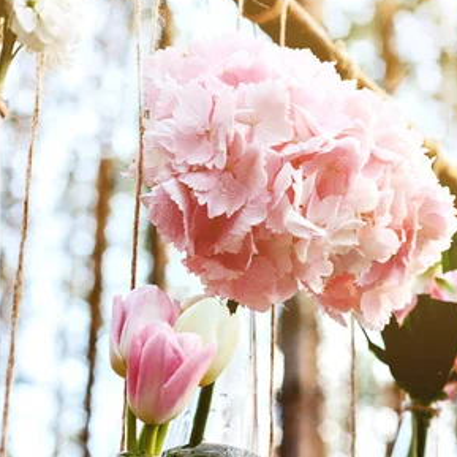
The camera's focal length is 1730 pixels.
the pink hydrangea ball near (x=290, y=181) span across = 19 cm
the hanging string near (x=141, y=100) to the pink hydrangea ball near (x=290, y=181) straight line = 13 cm
